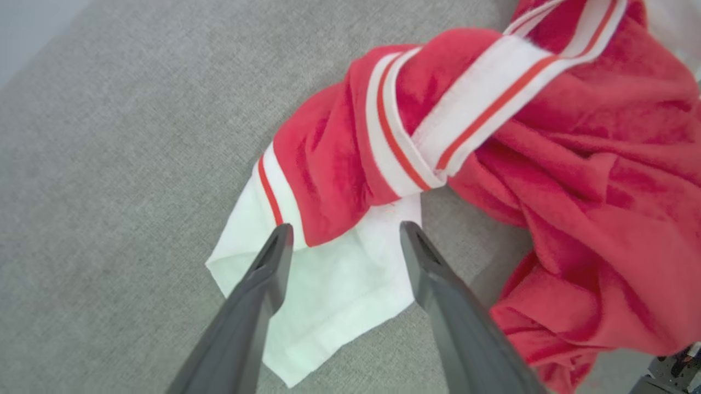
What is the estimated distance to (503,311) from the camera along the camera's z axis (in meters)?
0.142

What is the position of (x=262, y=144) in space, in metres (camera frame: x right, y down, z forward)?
(-0.049, -0.025, 0.152)

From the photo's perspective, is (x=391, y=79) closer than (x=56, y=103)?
Yes

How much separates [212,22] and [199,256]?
14.0 cm

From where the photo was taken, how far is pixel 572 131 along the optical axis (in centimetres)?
11.5

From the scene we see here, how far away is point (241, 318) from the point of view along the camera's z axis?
0.063 metres

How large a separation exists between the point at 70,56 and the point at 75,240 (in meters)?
0.117

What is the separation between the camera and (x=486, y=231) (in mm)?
158

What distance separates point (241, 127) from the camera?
0.503ft

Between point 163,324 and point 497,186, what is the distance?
0.611 feet

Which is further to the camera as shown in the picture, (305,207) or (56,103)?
(56,103)

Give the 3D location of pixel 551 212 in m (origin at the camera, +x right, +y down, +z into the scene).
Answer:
(0.085, 0.010, 0.111)

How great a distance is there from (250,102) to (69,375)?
0.621 ft

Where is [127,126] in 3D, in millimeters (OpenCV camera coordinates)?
(-130, -37, 154)

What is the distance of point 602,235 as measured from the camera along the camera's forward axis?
10.7 centimetres

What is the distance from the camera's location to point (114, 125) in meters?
0.154

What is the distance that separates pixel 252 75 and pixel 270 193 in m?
0.078

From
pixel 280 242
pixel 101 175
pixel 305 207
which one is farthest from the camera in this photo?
pixel 101 175

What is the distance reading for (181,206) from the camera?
0.490 ft

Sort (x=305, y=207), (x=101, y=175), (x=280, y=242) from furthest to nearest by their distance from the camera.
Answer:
(x=101, y=175)
(x=305, y=207)
(x=280, y=242)

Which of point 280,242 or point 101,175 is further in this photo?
point 101,175

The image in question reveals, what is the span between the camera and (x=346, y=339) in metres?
0.148

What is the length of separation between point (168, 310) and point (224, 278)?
0.037 meters
